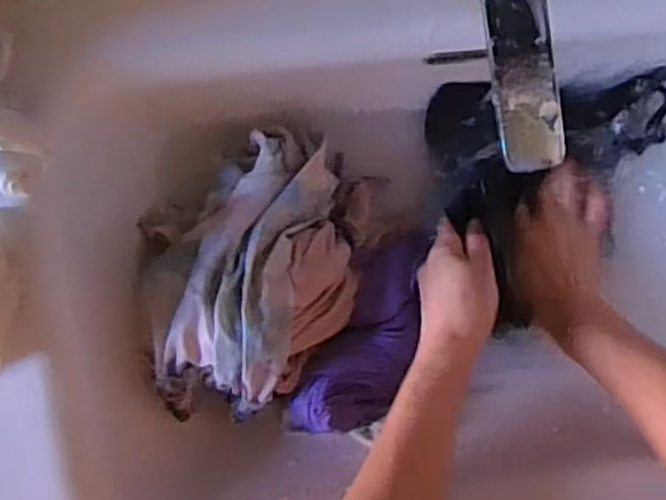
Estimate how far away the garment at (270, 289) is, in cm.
54.1
